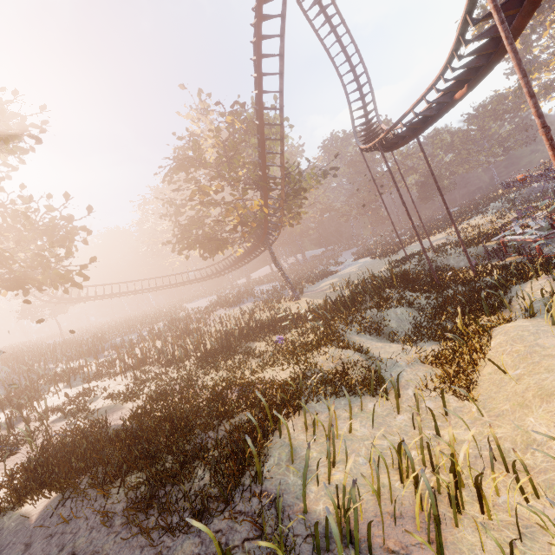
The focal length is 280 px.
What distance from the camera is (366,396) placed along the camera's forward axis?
29.2ft

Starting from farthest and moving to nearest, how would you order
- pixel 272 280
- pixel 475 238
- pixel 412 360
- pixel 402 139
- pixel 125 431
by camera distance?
pixel 272 280, pixel 475 238, pixel 402 139, pixel 412 360, pixel 125 431

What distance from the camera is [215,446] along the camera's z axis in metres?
6.76

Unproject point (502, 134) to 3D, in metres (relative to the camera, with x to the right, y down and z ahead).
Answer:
(51.27, -32.50, 63.22)

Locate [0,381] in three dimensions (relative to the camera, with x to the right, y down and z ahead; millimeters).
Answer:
(-19906, 7508, 19938)

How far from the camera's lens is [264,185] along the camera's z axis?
21.3m

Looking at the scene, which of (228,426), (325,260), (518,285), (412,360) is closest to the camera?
(228,426)

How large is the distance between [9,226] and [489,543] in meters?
16.3

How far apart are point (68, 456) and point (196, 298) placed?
46.4 meters

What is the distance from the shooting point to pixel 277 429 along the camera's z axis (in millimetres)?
7453

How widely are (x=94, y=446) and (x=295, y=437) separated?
694 cm

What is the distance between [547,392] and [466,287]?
37.0ft

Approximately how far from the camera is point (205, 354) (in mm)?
16672

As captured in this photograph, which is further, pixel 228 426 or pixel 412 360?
pixel 412 360

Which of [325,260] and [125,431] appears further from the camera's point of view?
[325,260]

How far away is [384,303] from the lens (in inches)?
550

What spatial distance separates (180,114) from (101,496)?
95.9ft

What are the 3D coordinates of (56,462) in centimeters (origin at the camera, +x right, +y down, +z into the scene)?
(-667, 560, 839)

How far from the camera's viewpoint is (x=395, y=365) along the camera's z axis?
10281 millimetres

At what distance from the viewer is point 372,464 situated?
19.8ft

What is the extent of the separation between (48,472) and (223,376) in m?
6.17

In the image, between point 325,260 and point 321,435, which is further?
point 325,260

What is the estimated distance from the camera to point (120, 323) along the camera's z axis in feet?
136
